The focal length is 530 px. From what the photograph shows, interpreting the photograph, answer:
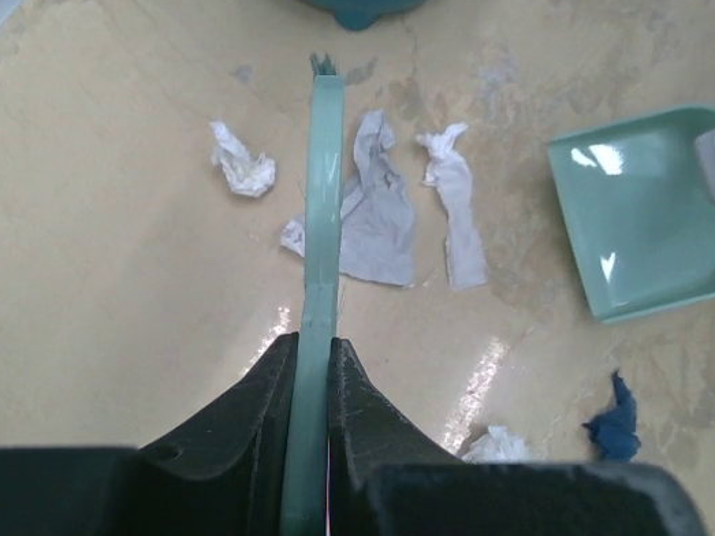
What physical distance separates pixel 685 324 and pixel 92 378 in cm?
44.4

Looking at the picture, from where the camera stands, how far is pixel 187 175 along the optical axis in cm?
39.6

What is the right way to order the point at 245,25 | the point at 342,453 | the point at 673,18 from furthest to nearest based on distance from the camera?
the point at 673,18 > the point at 245,25 > the point at 342,453

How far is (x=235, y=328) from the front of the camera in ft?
1.228

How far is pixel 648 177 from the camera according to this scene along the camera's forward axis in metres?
0.410

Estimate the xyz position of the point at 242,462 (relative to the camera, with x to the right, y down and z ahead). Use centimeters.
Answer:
(-1.5, 2.5, 6.8)

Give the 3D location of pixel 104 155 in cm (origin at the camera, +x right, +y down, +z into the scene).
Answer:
(-18.9, -8.4, 39.1)

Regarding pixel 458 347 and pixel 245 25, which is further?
pixel 245 25

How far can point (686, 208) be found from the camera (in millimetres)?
409

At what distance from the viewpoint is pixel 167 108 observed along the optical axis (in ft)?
1.333

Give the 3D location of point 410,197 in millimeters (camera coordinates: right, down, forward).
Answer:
(41, -55, 417)

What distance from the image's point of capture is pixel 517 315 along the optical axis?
0.406m

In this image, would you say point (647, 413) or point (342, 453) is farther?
point (647, 413)

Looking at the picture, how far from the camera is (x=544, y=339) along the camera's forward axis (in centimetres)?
40.4

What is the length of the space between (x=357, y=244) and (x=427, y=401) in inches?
4.87

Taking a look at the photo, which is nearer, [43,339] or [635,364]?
[43,339]

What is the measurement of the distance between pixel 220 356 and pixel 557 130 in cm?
32.7

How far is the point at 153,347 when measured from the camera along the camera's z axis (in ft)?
1.192

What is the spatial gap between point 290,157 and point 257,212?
0.168ft

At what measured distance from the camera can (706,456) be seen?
400 mm

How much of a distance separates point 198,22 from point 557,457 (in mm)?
435

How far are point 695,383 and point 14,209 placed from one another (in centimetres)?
52.4

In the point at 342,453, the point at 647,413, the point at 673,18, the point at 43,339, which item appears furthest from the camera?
the point at 673,18
